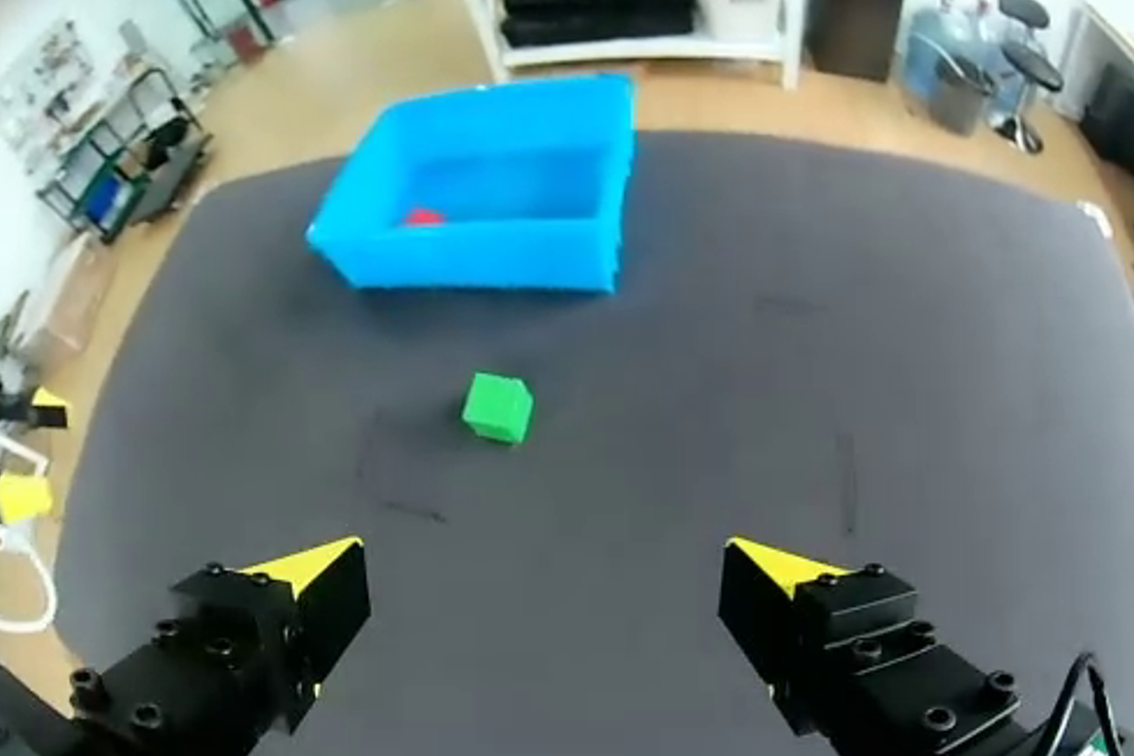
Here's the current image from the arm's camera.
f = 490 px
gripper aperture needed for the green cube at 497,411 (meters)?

About 0.037 meters.

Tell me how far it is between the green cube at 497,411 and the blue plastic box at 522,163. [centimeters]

About 24.5 centimeters.

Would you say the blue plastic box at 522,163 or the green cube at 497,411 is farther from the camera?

The blue plastic box.

